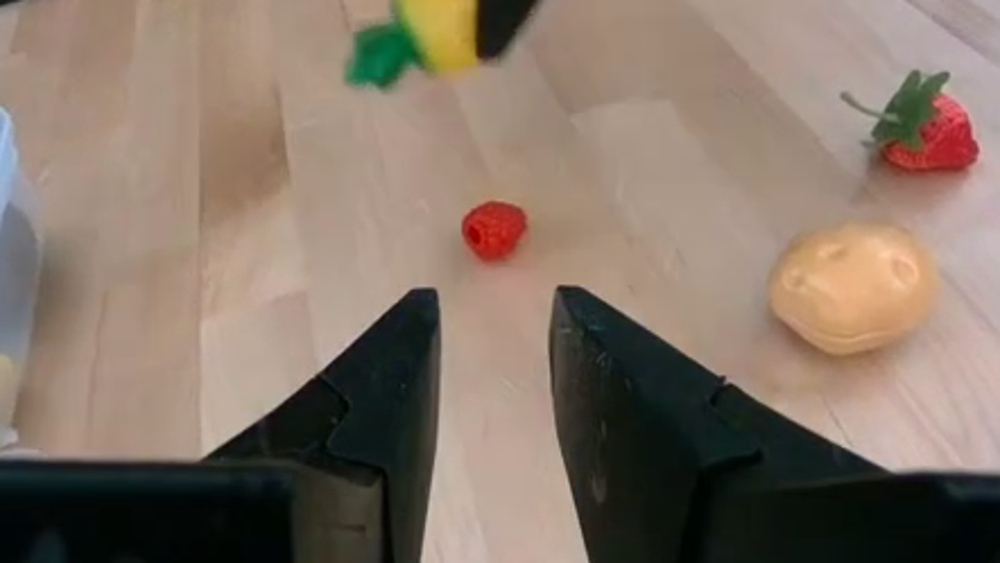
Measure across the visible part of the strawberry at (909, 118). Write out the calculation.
Real size ≈ 3.3 cm
Endpoints: (900, 90), (925, 169)
Size in pixels = √((925 - 900)² + (169 - 90)²) = 83 px
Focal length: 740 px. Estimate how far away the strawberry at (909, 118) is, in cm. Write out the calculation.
Distance from the camera = focal length · real size / size in pixels = 740 · 3.3 / 83 = 29.4 cm
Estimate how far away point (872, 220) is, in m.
0.284
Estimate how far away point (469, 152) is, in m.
0.353
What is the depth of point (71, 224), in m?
0.369
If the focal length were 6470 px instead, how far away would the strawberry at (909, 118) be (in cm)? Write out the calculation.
Distance from the camera = focal length · real size / size in pixels = 6470 · 3.3 / 83 = 257.2 cm
